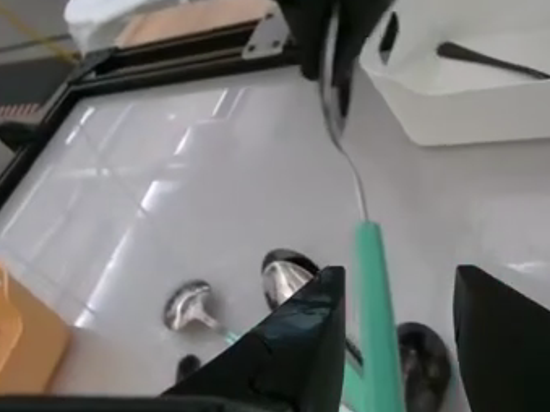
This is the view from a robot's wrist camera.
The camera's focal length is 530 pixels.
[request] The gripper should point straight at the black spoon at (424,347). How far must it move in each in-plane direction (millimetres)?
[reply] Right: 34 mm, down: 124 mm.
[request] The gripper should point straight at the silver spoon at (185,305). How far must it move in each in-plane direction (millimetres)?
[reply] Left: 132 mm, down: 150 mm.
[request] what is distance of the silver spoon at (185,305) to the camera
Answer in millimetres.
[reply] 393 mm.
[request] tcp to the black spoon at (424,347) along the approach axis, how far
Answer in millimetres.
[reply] 158 mm.
